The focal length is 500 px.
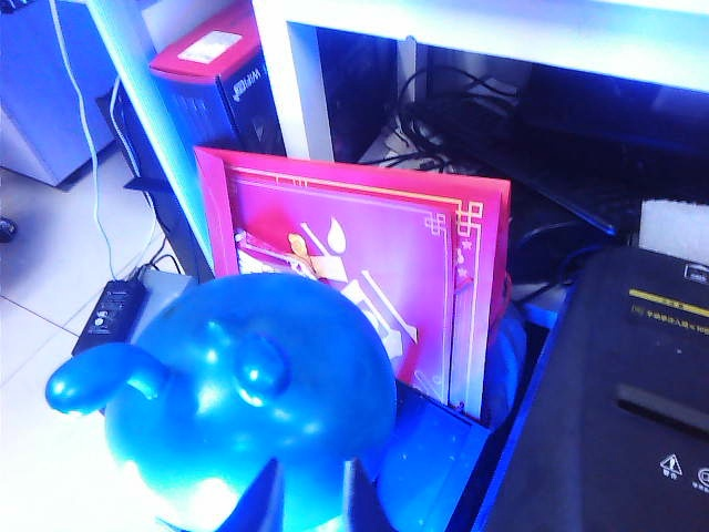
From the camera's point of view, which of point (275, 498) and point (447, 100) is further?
point (447, 100)

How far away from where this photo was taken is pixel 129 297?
0.91 m

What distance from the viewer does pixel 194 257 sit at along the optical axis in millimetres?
1021

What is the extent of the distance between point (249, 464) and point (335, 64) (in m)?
0.59

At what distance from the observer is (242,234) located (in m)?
0.65

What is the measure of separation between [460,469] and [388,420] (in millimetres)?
215

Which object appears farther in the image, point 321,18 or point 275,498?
point 321,18

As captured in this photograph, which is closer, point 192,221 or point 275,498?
point 275,498

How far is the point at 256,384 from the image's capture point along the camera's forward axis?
0.775 ft

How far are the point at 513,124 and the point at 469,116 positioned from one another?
0.436ft

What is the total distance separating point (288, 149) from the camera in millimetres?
656

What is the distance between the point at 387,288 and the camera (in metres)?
0.57

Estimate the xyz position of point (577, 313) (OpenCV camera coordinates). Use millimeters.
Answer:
(183, 41, 428)

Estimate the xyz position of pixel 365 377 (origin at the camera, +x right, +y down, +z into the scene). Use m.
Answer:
(0.003, 0.078, 0.348)

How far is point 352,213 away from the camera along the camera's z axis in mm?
551

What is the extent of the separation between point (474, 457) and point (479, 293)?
0.588ft

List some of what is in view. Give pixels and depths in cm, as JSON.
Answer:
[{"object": "blue round toy", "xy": [245, 387], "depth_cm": 24.0}, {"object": "pink box", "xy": [356, 278], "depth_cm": 58.7}]

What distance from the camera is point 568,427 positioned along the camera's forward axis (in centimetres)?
35.4
